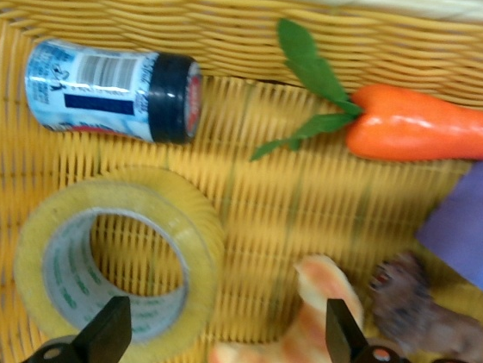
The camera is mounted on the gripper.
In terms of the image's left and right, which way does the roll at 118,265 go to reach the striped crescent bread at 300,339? right
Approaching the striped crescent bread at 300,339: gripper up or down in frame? down
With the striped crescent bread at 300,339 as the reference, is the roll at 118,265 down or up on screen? up
